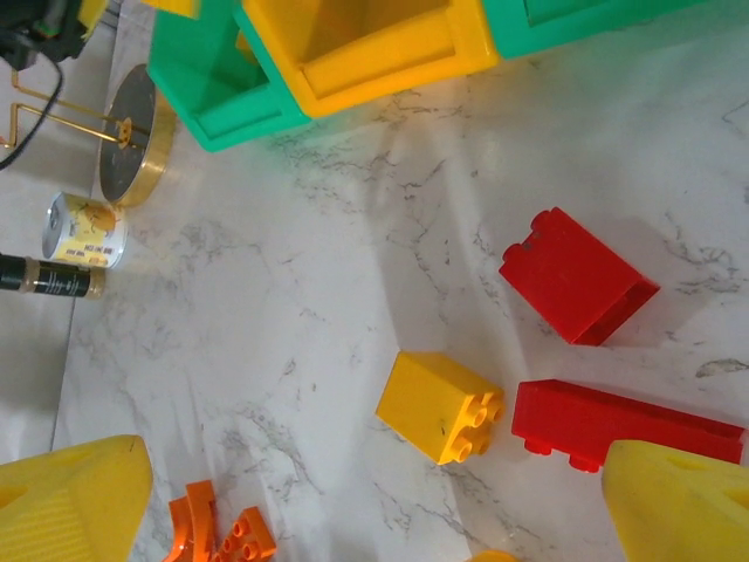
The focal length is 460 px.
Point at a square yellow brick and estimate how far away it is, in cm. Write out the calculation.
Location: (440, 406)
Opposite edges: (389, 379), (490, 438)
Size in the image = √((490 - 389)² + (438 - 379)²) = 117 px
Actual size ≈ 5.0 cm
Distance from the camera = focal length · actual size / size in the image = 460 · 5.0 / 117 = 19.7 cm
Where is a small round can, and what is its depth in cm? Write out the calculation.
Location: (87, 228)
Opposite edges: (79, 263), (92, 200)
Size in the image = √((92 - 79)² + (263 - 200)²) = 64 px
Actual size ≈ 7.0 cm
Distance from the camera = focal length · actual size / size in the image = 460 · 7.0 / 64 = 50.3 cm
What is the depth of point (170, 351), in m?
0.409
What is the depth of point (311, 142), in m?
0.311
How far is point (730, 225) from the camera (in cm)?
15.4
